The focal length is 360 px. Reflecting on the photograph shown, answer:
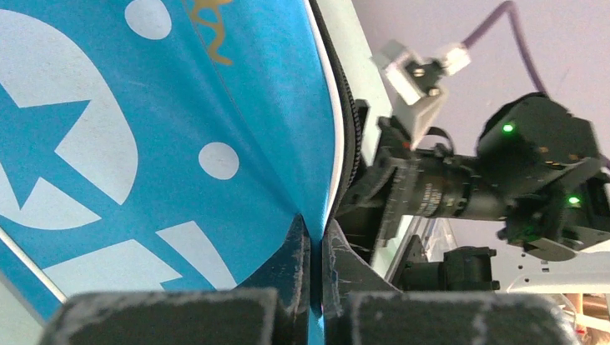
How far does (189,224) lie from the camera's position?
26.7 cm

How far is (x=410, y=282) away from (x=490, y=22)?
48.8 cm

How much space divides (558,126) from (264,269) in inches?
9.58

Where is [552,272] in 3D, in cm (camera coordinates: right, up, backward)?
(32.3, -13.1, -44.3)

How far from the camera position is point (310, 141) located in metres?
0.127

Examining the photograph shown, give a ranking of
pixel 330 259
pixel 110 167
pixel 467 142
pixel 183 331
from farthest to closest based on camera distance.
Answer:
pixel 467 142 → pixel 110 167 → pixel 330 259 → pixel 183 331

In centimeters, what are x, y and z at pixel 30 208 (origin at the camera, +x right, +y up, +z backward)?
(-16.3, -2.2, -22.0)

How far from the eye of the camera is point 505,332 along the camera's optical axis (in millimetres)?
31

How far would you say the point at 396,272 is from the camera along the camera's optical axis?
1.894 feet

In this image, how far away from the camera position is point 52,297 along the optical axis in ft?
0.719

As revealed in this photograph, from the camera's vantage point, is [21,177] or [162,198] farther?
[162,198]

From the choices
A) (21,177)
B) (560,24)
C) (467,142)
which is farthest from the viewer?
(467,142)

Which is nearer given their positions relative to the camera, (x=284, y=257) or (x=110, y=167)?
(x=284, y=257)

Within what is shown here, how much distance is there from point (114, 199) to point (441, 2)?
65.9cm

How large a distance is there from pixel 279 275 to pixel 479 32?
0.720 m

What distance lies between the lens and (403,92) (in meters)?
0.250

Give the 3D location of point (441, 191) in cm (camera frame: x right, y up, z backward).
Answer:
(10.9, -1.5, -27.8)

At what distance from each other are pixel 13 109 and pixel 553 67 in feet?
2.486

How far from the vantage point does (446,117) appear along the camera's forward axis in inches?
29.65

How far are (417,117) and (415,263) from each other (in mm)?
410

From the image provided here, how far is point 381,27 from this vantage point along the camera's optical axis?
734 mm

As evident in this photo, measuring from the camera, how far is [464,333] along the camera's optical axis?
3.1 centimetres

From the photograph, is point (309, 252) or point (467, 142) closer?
point (309, 252)
